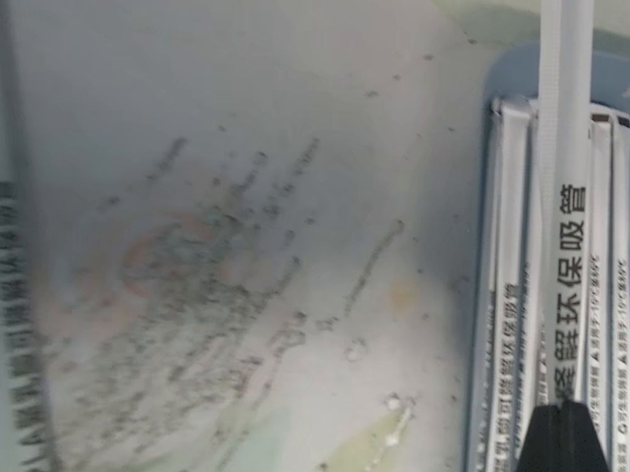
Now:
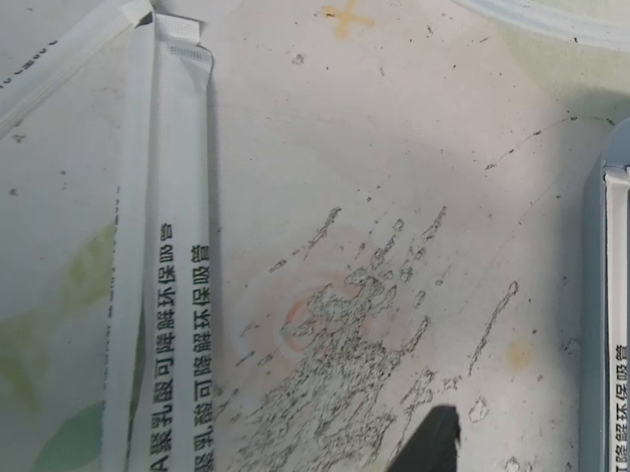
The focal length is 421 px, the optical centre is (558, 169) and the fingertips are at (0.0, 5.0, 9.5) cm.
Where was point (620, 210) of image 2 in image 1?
[517, 144]
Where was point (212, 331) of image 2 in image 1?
[28, 277]
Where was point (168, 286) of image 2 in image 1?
out of view
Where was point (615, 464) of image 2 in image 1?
[499, 396]
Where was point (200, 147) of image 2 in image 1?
out of view
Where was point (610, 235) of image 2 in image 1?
[504, 171]
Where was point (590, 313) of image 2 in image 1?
[483, 251]
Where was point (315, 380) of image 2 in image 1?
[165, 325]
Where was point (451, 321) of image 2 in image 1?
[325, 262]
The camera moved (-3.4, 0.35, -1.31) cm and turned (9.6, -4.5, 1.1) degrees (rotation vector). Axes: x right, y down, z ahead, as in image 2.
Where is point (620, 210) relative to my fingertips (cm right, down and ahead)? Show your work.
In image 1: (517, 144)
Lens distortion: small
Without the rotation = (517, 144) rotated by (-9.6, 4.5, -1.1) degrees = (550, 215)
Shift in x = 550 − 620 = -70 px
Pixels from centre = 550 − 558 = -8 px
Depth = (focal length × move right − pixels from centre × move ahead) ÷ shift = (421 × (-3.4) − (-8) × (-1.31)) ÷ (-70) = (-1431.4 − 10.48) ÷ (-70) = -1441.88 ÷ (-70) = 20.6 cm
Right of the camera ≈ 3.0 cm
Down from the camera ≈ 1.8 cm
Offset = (right, down, depth) − fingertips = (3.0, 1.8, 20.6) − (0.0, 5.0, 9.5) = (3.0, -3.2, 11.1) cm
Between the fingers? no
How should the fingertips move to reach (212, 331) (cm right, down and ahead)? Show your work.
In image 1: (28, 277)
Lens distortion: small
Without the rotation = (28, 277) rotated by (-9.6, 4.5, -1.1) degrees = (82, 352)
Shift in x = 82 − 212 = -130 px
Pixels from centre = 82 − 558 = -476 px
Depth = (focal length × move right − pixels from centre × move ahead) ÷ shift = (421 × (-3.4) − (-476) × (-1.31)) ÷ (-130) = (-1431.4 − 623.56) ÷ (-130) = -2054.96 ÷ (-130) = 15.8 cm
Right of the camera ≈ -13.0 cm
Down from the camera ≈ 5.6 cm
Offset = (right, down, depth) − fingertips = (-13.0, 5.6, 15.8) − (0.0, 5.0, 9.5) = (-13.0, 0.6, 6.3) cm
Between the fingers? no
